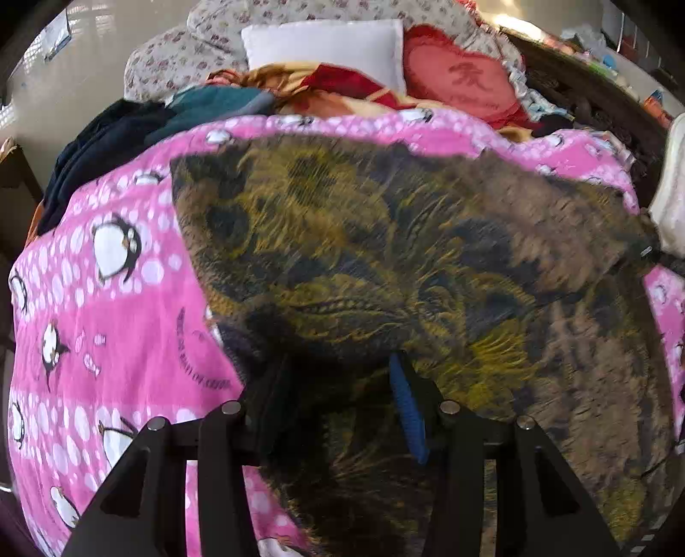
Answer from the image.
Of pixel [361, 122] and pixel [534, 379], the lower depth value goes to pixel [534, 379].
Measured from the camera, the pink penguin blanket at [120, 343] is twelve centimetres away.
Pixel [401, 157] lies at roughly fifteen centimetres from the camera.
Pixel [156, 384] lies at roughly twelve centimetres from the camera.
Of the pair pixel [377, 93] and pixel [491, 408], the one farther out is pixel [377, 93].
